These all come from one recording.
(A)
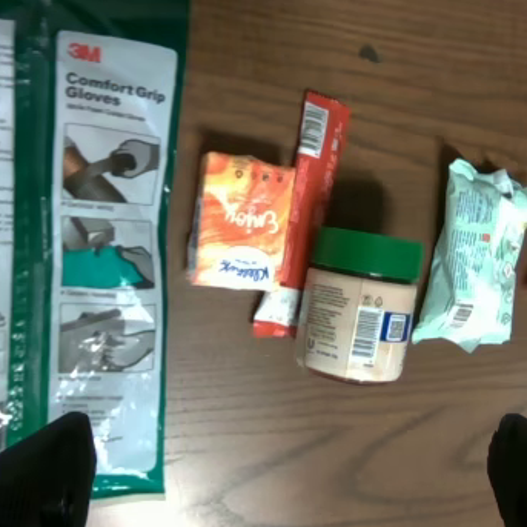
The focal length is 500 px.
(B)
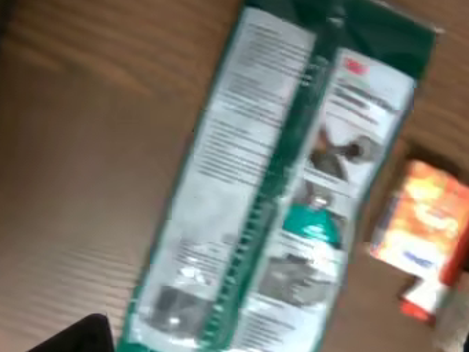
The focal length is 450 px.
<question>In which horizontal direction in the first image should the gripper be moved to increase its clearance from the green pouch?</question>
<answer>right</answer>
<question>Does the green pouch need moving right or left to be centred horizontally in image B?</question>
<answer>left</answer>
